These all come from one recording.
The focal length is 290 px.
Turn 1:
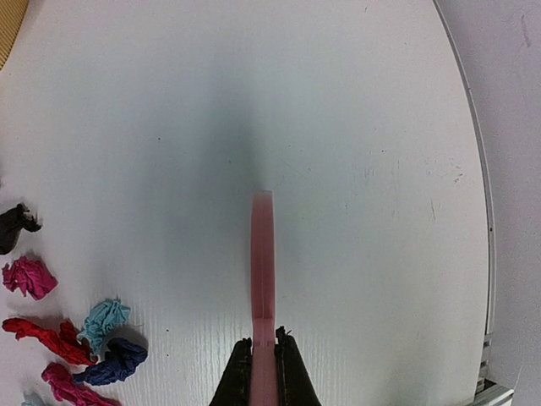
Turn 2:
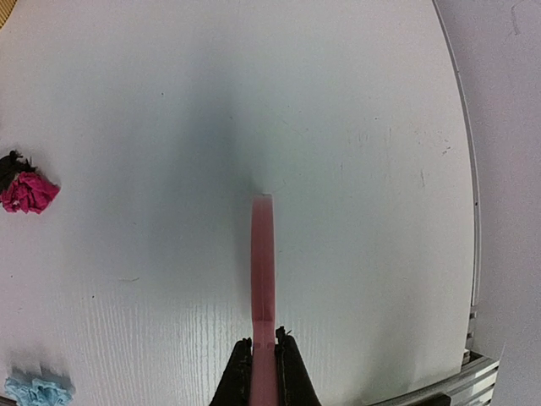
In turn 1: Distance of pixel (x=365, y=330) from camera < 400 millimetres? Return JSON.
{"answer": true}
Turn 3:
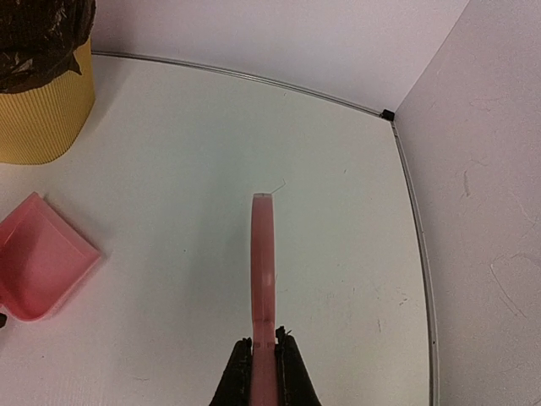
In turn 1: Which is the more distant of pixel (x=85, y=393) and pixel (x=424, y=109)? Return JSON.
{"answer": "pixel (x=424, y=109)"}
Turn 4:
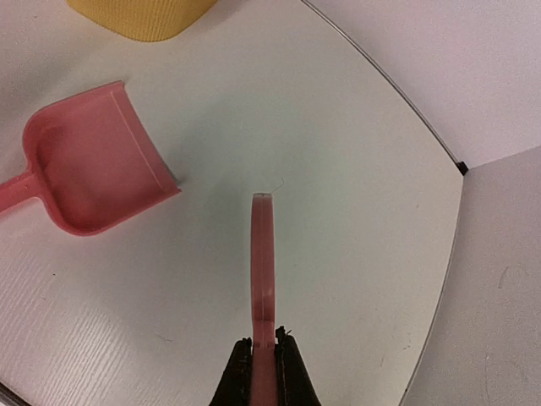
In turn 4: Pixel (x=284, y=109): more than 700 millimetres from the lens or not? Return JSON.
{"answer": false}
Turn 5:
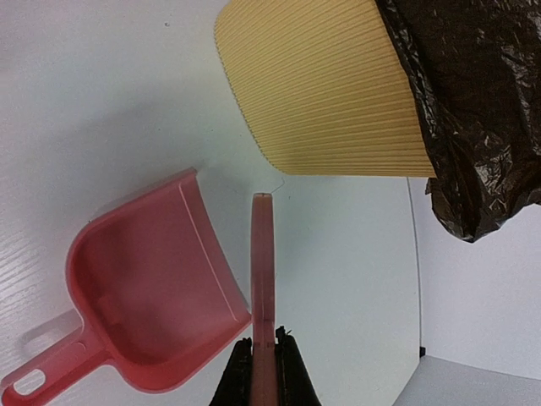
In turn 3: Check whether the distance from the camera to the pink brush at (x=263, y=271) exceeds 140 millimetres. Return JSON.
{"answer": false}
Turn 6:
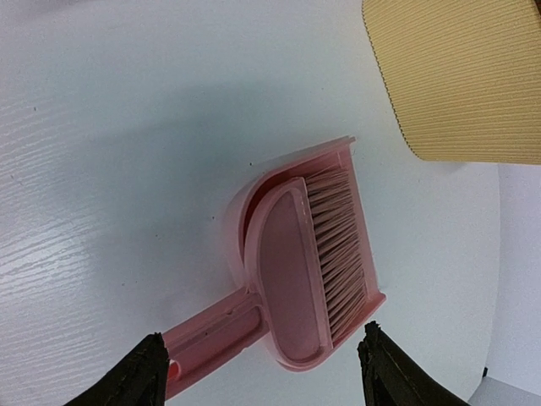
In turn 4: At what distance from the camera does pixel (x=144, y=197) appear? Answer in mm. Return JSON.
{"answer_mm": 271}
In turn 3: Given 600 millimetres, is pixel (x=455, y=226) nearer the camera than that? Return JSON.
{"answer": true}
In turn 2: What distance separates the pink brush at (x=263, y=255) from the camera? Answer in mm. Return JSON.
{"answer_mm": 235}
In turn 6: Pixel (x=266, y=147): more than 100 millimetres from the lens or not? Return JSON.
{"answer": true}
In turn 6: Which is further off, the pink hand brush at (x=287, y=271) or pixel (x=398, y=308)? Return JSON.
{"answer": "pixel (x=398, y=308)"}
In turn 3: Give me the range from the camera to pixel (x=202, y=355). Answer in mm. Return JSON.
{"answer_mm": 288}
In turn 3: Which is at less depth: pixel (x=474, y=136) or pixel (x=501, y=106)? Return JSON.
{"answer": "pixel (x=501, y=106)"}
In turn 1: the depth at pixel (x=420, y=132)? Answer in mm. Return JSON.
{"answer_mm": 280}
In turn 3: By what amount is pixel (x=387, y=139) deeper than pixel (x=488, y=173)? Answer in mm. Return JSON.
{"answer_mm": 226}
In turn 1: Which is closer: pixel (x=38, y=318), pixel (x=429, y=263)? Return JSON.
{"answer": "pixel (x=38, y=318)"}
